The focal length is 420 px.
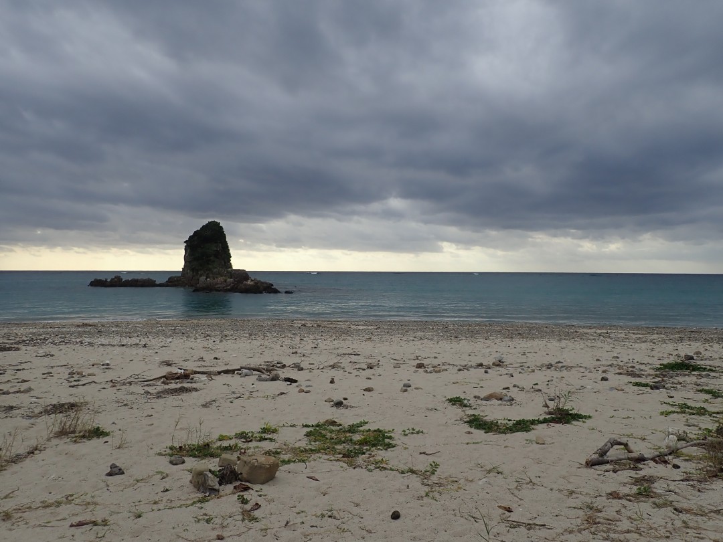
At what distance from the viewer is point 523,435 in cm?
752

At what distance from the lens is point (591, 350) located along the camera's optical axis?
729 inches

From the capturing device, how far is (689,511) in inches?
186

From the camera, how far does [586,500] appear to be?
16.9ft

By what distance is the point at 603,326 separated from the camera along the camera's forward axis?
32.4m

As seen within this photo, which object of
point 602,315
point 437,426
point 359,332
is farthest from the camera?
point 602,315

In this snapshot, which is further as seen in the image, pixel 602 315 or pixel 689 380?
pixel 602 315

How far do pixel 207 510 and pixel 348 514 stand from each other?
164cm

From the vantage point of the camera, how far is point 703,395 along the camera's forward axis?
10.4 m

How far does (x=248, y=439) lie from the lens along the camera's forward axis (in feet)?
24.0

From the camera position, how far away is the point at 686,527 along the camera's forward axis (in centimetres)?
443

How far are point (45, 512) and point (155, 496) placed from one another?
1144mm

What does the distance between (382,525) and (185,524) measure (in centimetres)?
218

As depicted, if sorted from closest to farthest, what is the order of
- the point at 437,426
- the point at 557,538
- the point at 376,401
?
the point at 557,538 → the point at 437,426 → the point at 376,401

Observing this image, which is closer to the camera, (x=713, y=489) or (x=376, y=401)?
(x=713, y=489)

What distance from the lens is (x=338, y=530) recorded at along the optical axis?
4.56m

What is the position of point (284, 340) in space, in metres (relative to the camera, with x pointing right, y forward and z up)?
(-3.91, 21.59, -3.54)

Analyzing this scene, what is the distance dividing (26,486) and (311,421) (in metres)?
4.47

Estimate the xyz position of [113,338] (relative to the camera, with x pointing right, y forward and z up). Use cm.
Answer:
(-1299, 2214, -352)

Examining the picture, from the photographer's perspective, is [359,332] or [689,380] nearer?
[689,380]

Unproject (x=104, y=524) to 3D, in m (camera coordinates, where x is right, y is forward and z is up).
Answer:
(-2.83, 4.66, -2.80)

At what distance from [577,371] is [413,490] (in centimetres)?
1024

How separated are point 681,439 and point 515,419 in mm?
2673
